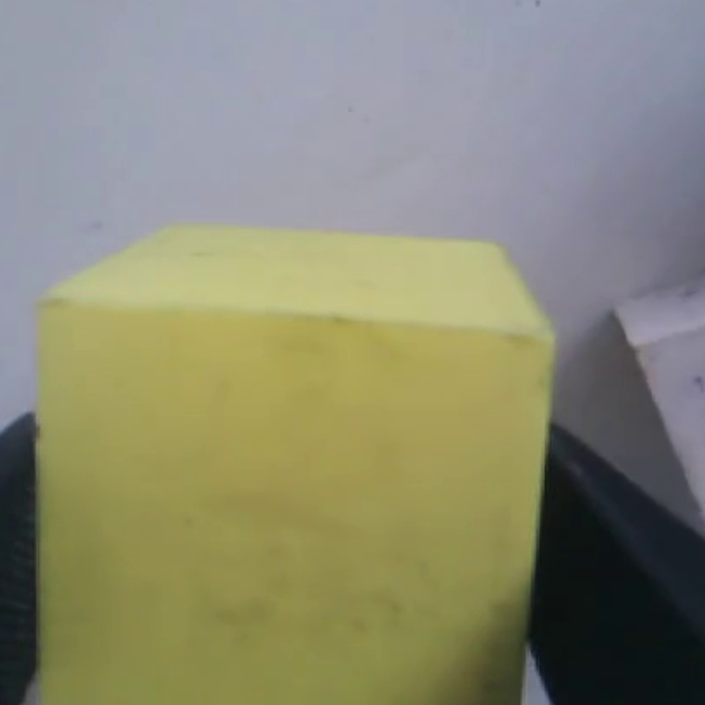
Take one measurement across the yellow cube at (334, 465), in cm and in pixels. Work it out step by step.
Physical size ≈ 5.3 cm
Opposite edges: (38, 465), (542, 465)
Apparent size = 542 − 38 = 504 px
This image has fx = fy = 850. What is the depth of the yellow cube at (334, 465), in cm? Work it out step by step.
Depth = focal length × physical size ÷ apparent size = 850 × 5.3 ÷ 504 = 8.9 cm
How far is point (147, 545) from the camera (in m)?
0.091
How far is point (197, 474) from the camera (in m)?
0.089
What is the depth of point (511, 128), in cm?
18.6
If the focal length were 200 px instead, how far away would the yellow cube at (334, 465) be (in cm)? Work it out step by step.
Depth = focal length × physical size ÷ apparent size = 200 × 5.3 ÷ 504 = 2.1 cm
